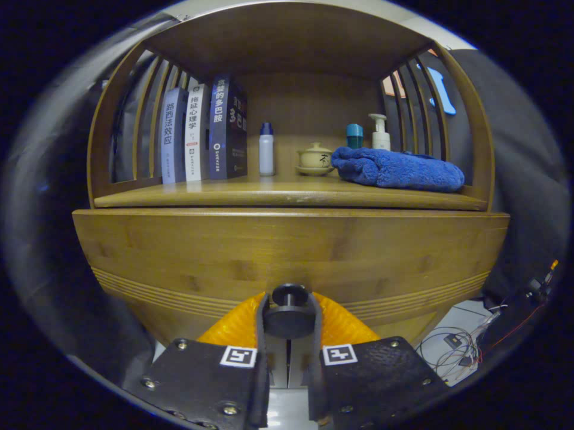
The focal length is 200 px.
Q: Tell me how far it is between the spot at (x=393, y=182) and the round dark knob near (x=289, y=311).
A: 7.5in
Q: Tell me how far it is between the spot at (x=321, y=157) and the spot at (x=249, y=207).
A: 10.7in
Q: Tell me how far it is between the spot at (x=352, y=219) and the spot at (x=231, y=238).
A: 3.8in
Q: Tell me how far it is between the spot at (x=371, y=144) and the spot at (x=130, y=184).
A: 22.3in
